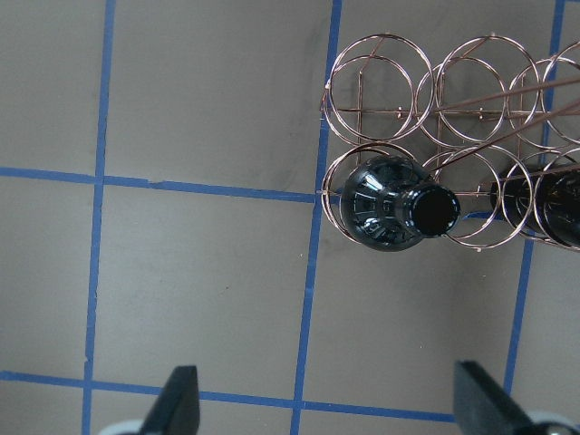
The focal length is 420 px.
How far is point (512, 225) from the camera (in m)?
0.407
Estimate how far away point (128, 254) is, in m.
0.471
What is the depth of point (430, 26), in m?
0.447
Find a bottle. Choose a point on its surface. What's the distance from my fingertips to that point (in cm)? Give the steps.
Where the fingertips would meet: pixel (323, 372), depth: about 16.0 cm
Bottle: pixel (400, 210), depth: about 23.1 cm
Forward = object depth - fingertip depth = 23.1 - 16.0 = 7.1 cm
Right of the fingertips: about 4.7 cm
Down from the fingertips: about -6.2 cm
Straight-line distance = sqrt(forward^2 + right^2 + down^2) = sqrt(7.1^2 + 4.7^2 + (-6.2)^2) = 10.5 cm
